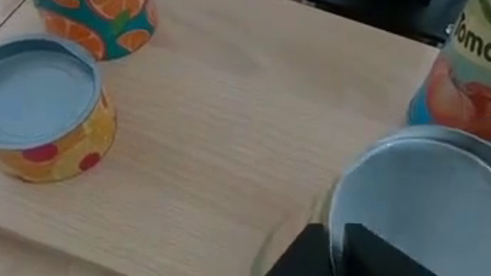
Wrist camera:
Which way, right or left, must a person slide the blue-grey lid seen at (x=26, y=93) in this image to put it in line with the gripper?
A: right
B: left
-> A
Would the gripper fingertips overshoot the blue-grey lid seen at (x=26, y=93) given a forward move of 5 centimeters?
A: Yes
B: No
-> B
